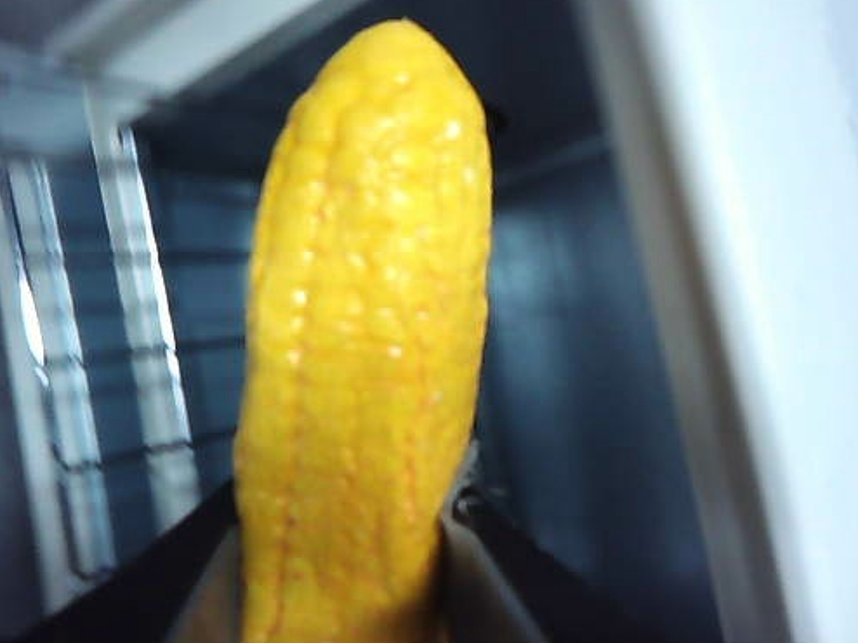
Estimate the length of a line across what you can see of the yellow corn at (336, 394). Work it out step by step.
Physical size ≈ 3.2 cm
Endpoints: (246, 387), (472, 407)
Size in pixels = √((472 − 246)² + (407 − 387)²) = 227 px
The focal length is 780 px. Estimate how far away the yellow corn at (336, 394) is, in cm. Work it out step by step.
Depth = focal length × physical size / size in pixels = 780 × 3.2 / 227 = 11.0 cm
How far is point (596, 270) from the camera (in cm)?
40.6
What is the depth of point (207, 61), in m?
0.20
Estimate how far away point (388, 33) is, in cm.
10.8
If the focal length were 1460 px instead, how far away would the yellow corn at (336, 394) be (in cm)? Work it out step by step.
Depth = focal length × physical size / size in pixels = 1460 × 3.2 / 227 = 20.6 cm
